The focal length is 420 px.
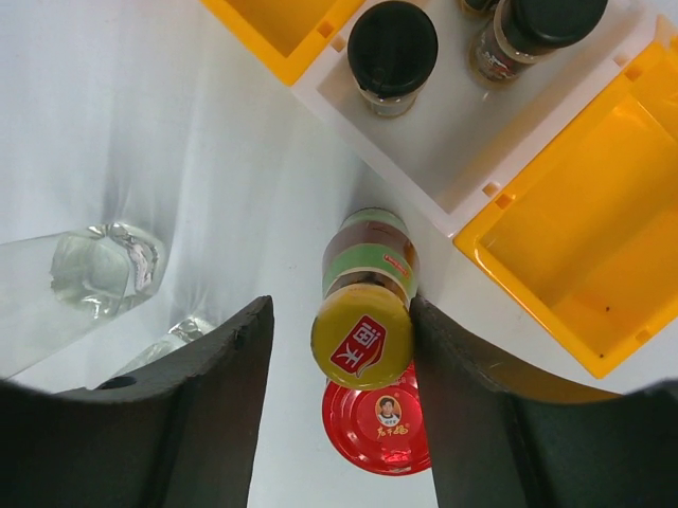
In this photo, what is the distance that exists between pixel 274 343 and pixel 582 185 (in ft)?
0.847

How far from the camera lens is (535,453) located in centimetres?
5.5

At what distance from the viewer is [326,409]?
194 millimetres

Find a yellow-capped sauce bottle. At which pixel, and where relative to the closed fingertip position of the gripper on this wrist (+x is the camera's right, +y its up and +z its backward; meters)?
(362, 337), offset (0.007, -0.007, 0.024)

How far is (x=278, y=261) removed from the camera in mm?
320

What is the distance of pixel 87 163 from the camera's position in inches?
12.48

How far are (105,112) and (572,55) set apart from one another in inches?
13.18

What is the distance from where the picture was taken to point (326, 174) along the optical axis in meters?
0.304

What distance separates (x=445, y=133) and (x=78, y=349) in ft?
1.135

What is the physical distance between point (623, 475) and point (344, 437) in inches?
6.66

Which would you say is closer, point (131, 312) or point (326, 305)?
point (326, 305)

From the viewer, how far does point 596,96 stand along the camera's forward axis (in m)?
0.211

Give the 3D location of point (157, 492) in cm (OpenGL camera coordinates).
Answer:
(-3.0, -3.8, -6.6)

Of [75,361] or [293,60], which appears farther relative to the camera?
[75,361]

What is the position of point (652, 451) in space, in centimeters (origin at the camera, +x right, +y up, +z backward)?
(2.8, -1.8, -3.7)

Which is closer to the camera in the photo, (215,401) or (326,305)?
(215,401)

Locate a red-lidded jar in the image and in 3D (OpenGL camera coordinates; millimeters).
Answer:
[380,420], at (17, -76, -191)

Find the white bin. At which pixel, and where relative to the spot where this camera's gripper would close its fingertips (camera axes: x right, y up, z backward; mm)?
(456, 139), offset (80, 100, -142)

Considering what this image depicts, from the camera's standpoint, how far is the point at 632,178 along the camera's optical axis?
0.287 meters

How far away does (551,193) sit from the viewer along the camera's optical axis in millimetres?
294
